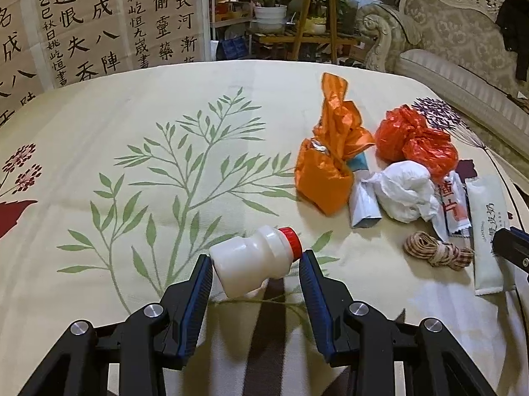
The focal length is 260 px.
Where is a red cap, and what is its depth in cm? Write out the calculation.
Pixel: (290, 234)
Endpoints: (285, 227), (299, 257)
Span in the image = sqrt((299 - 285)^2 + (257 - 227)^2) = 33 px
Actual span ≈ 1.5 cm
Depth = focal length * actual span / span in the image = 260 * 1.5 / 33 = 11.8 cm
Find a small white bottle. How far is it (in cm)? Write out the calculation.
Pixel: (243, 263)
Endpoints: (217, 274), (298, 239)
Span in the image = sqrt((298 - 217)^2 + (274 - 239)^2) = 88 px
Actual span ≈ 3.9 cm
Depth = focal length * actual span / span in the image = 260 * 3.9 / 88 = 11.5 cm
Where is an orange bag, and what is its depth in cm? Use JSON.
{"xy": [323, 177], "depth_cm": 15.4}
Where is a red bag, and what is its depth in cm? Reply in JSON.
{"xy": [404, 135], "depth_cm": 17.9}
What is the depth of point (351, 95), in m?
0.30
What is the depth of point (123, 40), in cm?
66.7
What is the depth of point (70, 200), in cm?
17.2
